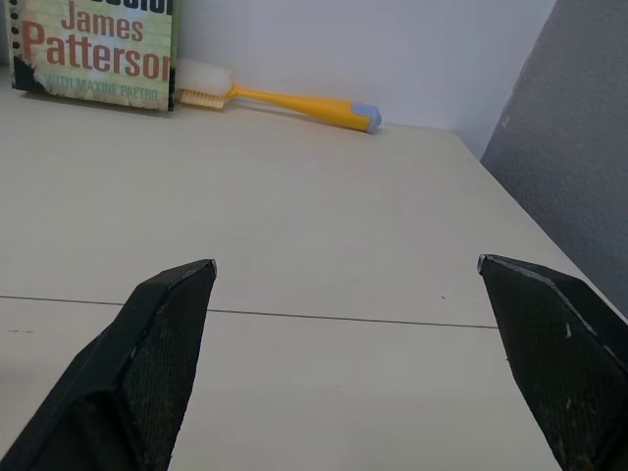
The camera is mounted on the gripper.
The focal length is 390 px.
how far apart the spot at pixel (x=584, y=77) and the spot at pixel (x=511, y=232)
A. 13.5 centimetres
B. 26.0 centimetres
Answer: B.
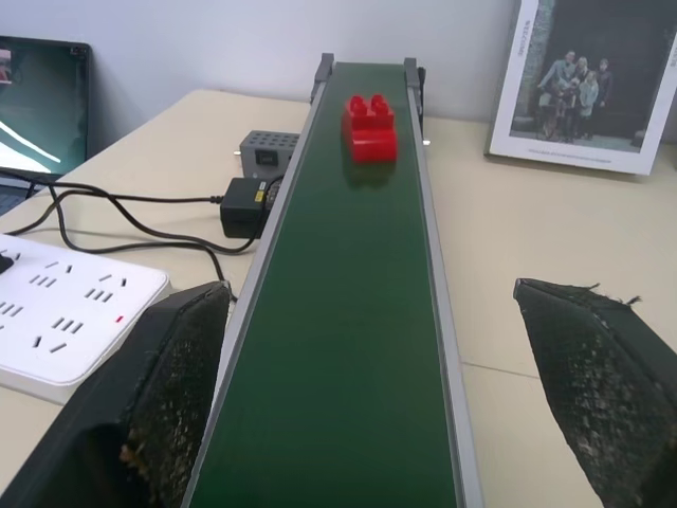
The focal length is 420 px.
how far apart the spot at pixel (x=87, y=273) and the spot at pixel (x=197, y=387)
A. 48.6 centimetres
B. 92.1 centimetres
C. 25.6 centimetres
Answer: C.
